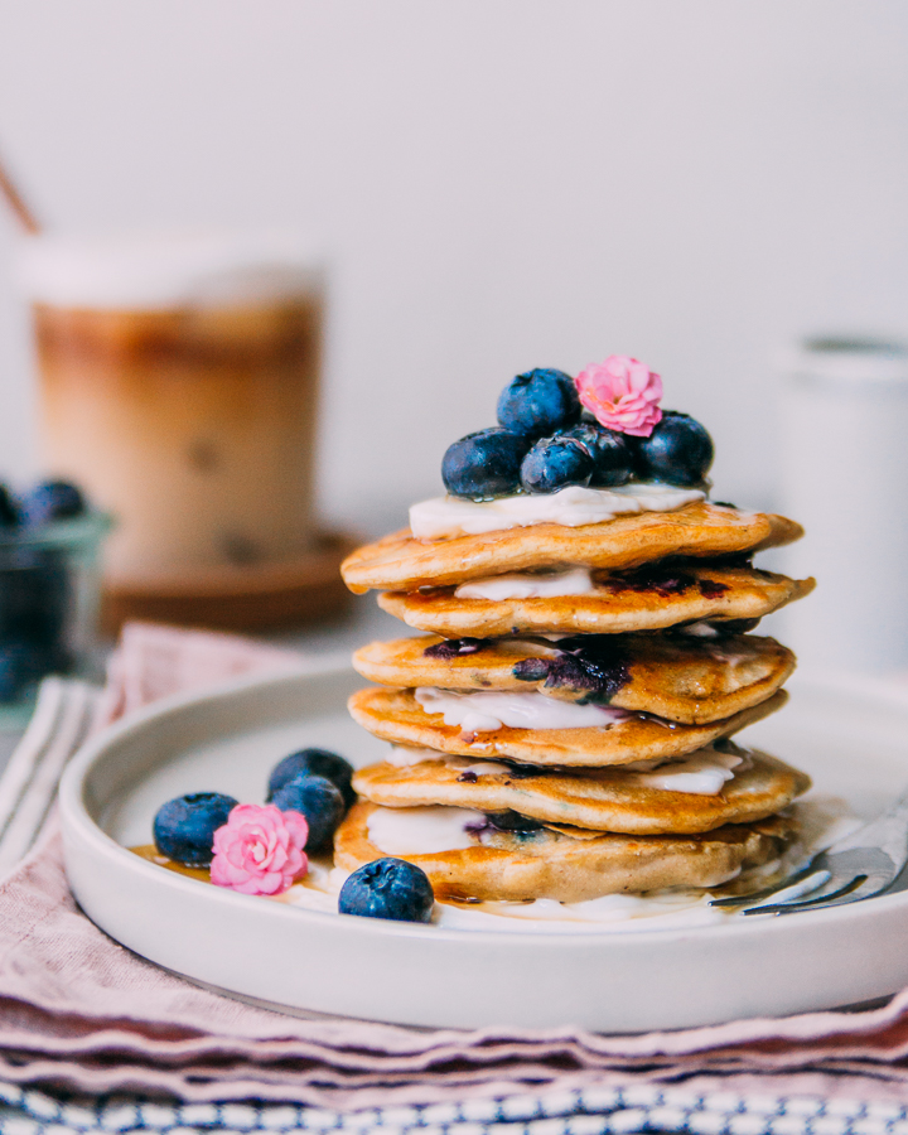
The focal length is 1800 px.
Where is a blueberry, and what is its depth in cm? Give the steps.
Pixel: (387, 892)
Opposite edges: (341, 890), (434, 896)
Apparent size = √((434 - 341)² + (896 - 890)²) = 93 px
Physical size ≈ 1.5 cm
Depth = focal length × physical size / apparent size = 1800 × 1.5 / 93 = 29.0 cm
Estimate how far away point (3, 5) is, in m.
0.659
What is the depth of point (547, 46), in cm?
65.8
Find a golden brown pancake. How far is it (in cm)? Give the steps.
Pixel: (576, 860)
Opposite edges: (334, 860), (781, 853)
Apparent size = √((781 - 334)² + (860 - 853)²) = 447 px
Physical size ≈ 7.3 cm
Depth = focal length × physical size / apparent size = 1800 × 7.3 / 447 = 29.4 cm
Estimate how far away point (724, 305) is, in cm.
69.2
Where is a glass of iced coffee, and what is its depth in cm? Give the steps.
Pixel: (184, 404)
Opposite edges: (146, 237), (233, 623)
Apparent size = √((233 - 146)² + (623 - 237)²) = 396 px
Physical size ≈ 11.5 cm
Depth = focal length × physical size / apparent size = 1800 × 11.5 / 396 = 52.3 cm
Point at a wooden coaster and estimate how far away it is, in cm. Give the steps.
Pixel: (237, 593)
Opposite edges: (101, 611), (341, 580)
Apparent size = √((341 - 101)² + (611 - 580)²) = 242 px
Physical size ≈ 6.9 cm
Depth = focal length × physical size / apparent size = 1800 × 6.9 / 242 = 51.3 cm
